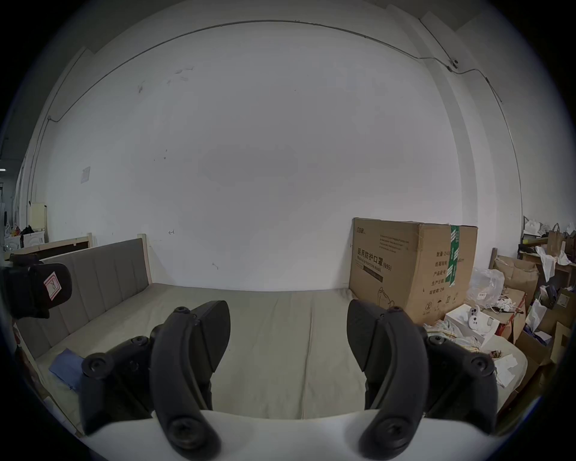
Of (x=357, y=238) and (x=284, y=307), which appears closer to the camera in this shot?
(x=284, y=307)

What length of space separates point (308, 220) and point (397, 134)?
1.036m

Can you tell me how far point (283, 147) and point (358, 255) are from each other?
842 millimetres

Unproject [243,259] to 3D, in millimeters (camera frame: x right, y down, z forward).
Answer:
(-288, 186, 1070)

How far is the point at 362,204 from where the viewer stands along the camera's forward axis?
43.09 inches

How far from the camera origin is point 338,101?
99.9 cm

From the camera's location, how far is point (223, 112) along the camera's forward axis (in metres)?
0.963

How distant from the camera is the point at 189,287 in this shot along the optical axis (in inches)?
40.18

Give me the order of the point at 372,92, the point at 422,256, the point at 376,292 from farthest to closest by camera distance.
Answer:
the point at 372,92, the point at 376,292, the point at 422,256

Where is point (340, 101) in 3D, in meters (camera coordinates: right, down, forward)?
(0.397, -0.966, 1.001)

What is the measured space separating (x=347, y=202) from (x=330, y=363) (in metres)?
0.936

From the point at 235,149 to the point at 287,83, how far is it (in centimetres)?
67.2

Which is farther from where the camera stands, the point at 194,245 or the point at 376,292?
the point at 194,245

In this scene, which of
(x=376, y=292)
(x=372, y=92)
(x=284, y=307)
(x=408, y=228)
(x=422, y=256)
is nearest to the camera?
(x=422, y=256)

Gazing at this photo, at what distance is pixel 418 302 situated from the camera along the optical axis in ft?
1.715

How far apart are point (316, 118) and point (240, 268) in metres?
1.156

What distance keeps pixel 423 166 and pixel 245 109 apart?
1492 millimetres

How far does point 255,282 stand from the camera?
1087 mm

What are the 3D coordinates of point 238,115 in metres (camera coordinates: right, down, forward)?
(-0.342, -0.797, 0.976)

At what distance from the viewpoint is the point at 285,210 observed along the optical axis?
106.4 cm

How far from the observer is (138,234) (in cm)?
96.2

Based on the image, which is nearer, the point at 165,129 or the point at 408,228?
the point at 408,228

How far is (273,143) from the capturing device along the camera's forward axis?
3.332 feet
